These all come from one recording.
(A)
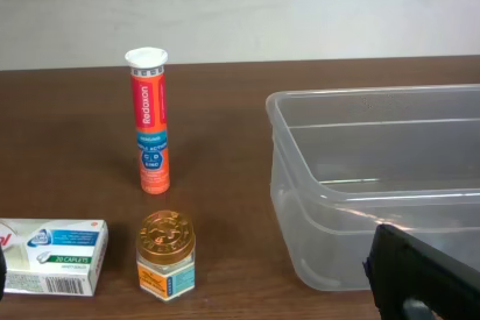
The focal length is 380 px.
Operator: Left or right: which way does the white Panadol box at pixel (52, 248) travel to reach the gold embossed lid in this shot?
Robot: right
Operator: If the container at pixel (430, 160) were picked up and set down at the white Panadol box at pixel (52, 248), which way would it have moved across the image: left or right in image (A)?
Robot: left
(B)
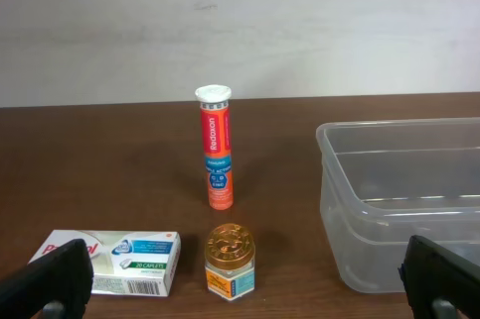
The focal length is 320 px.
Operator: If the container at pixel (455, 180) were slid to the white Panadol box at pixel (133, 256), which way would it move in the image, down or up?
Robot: down
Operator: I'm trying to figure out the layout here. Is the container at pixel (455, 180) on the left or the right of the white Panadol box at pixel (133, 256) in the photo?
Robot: right
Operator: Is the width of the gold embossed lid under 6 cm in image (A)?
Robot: yes
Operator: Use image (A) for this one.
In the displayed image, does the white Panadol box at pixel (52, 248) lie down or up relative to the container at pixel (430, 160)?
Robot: down
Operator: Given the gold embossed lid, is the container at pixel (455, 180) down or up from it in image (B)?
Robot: up
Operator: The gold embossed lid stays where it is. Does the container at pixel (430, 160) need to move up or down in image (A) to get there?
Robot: down
